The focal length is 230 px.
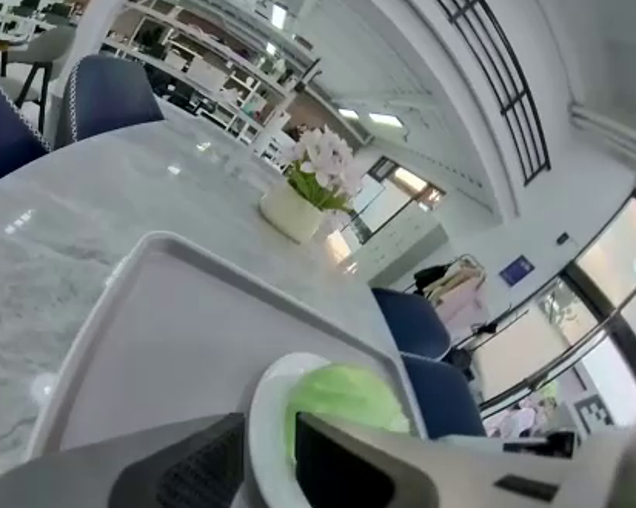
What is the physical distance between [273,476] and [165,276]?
174mm

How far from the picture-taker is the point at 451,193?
4.318m

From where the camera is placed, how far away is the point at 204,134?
2.054 feet

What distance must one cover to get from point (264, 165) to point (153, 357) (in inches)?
33.54

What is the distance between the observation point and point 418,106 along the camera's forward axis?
3.325 metres

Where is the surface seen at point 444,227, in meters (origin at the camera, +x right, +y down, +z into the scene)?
(2.220, -0.521, 4.041)

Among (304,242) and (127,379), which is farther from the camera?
(304,242)

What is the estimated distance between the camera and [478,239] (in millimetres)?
3462

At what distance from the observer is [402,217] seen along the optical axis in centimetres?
430.0

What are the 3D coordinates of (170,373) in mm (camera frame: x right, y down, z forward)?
(-92, 73, 113)

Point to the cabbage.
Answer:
[353,394]

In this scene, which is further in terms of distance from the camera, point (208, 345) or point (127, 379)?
point (208, 345)

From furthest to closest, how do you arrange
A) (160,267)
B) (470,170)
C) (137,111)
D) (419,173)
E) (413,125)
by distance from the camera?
(419,173), (413,125), (470,170), (137,111), (160,267)

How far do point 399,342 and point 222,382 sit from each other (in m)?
0.742

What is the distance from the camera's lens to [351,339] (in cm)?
30.1

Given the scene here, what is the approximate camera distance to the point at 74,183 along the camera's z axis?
0.162 metres

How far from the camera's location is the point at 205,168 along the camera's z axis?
16.84 inches

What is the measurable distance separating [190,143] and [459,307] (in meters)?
3.332
